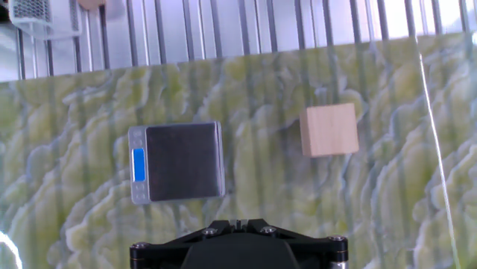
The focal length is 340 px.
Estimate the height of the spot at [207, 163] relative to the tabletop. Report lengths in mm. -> 30 mm
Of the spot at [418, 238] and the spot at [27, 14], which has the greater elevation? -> the spot at [27, 14]
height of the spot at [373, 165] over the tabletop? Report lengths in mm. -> 0 mm
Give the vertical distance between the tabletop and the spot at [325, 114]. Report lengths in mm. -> 55 mm
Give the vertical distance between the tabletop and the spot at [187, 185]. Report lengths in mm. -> 30 mm
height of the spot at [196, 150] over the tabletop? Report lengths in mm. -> 30 mm
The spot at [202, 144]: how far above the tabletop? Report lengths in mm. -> 30 mm
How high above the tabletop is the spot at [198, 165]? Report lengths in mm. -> 30 mm
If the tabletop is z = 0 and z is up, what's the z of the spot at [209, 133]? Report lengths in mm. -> 30 mm
